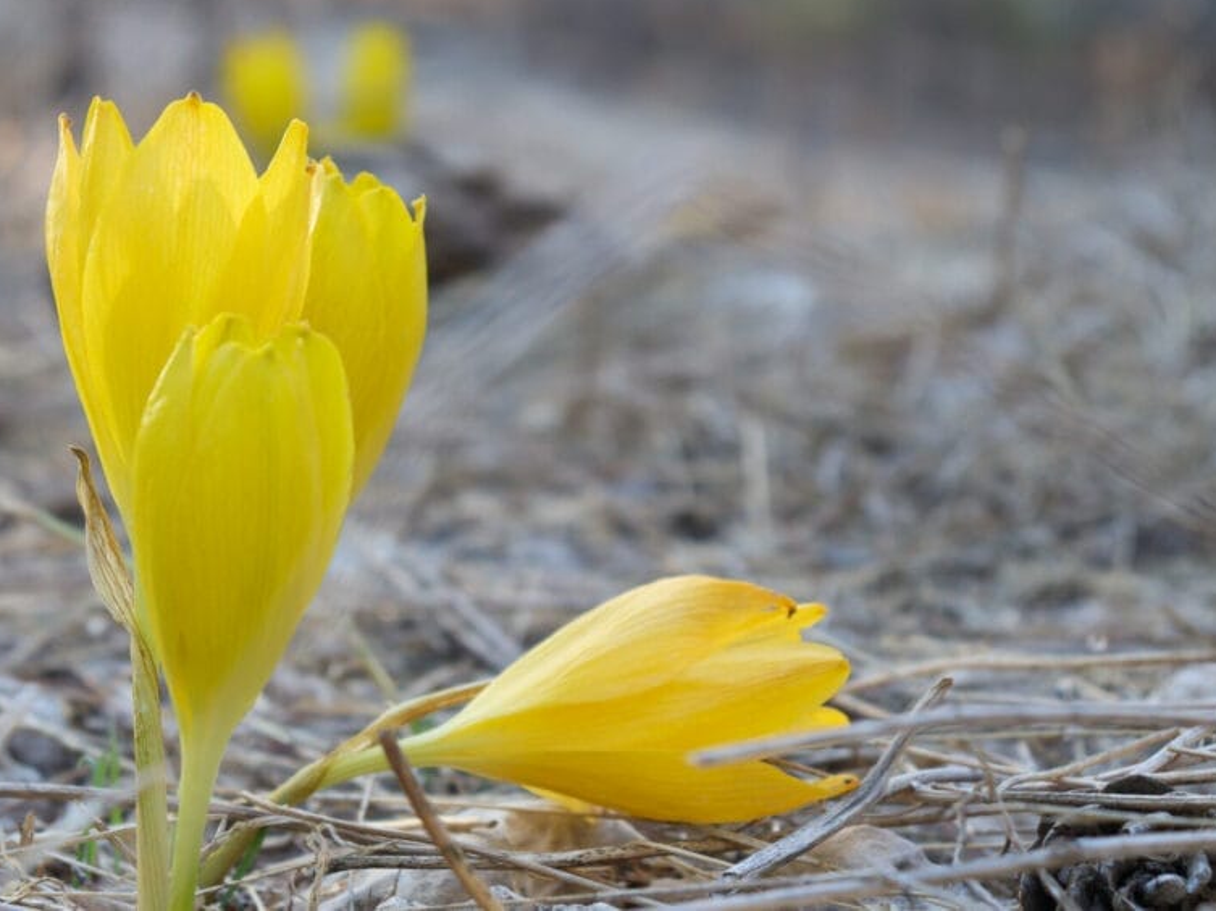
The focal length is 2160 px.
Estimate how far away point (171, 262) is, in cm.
20.5
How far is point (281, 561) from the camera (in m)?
0.196
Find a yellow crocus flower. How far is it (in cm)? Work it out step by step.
Pixel: (651, 706)
Edge pixels: (333, 766), (843, 672)
Size in the image = √((843 − 333)² + (766 − 672)²) = 519 px
Real size ≈ 5.1 cm
Distance from the camera = focal length × real size / size in the image = 2160 × 5.1 / 519 = 21.2 cm
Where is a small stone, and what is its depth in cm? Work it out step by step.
Pixel: (869, 850)
Edge pixels: (817, 847), (926, 855)
Size in the image = √((926 − 817)² + (855 − 847)²) = 109 px
Real size ≈ 1.1 cm
Distance from the camera = focal length × real size / size in the image = 2160 × 1.1 / 109 = 21.8 cm
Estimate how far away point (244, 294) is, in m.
0.206
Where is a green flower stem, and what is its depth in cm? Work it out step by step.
Pixel: (336, 771)
Edge pixels: (201, 877), (485, 682)
Size in the image = √((485 − 201)² + (877 − 682)²) = 345 px
Real size ≈ 3.4 cm
Distance from the camera = focal length × real size / size in the image = 2160 × 3.4 / 345 = 21.3 cm
